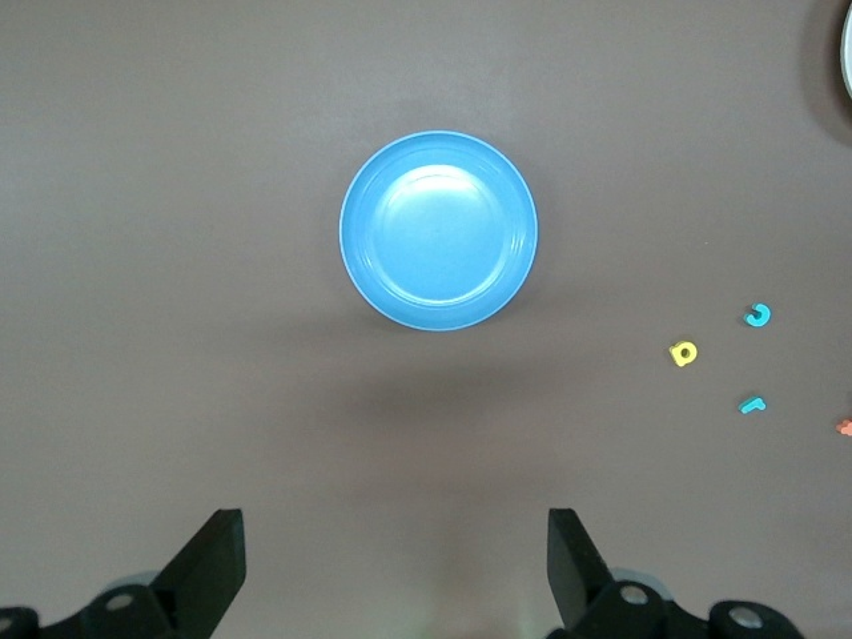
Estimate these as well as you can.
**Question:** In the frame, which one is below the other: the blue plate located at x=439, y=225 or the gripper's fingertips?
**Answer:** The gripper's fingertips.

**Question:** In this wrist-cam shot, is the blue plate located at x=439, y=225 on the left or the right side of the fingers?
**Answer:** Right.

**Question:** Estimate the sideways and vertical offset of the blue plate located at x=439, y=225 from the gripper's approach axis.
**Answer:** 2.0 cm right, 13.2 cm up.

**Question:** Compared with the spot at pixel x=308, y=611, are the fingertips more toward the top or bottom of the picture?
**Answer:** Top.

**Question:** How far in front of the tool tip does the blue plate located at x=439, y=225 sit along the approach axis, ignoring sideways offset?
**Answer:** 38.0 cm.

